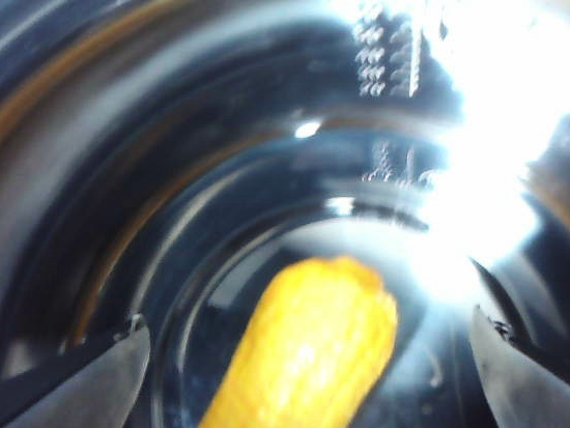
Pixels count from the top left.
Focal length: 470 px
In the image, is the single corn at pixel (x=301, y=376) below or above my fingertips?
below
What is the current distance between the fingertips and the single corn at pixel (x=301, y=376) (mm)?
16
